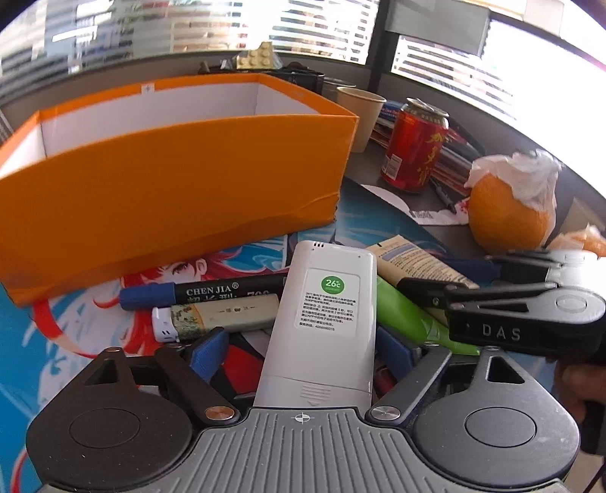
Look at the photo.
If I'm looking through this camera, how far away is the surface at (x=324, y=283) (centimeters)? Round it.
15

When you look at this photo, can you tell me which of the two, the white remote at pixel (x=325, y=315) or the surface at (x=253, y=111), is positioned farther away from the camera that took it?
surface at (x=253, y=111)

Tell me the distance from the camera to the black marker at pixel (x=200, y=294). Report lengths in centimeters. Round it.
17

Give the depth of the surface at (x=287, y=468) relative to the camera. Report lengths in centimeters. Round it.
4

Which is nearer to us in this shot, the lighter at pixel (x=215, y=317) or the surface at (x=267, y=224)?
lighter at pixel (x=215, y=317)

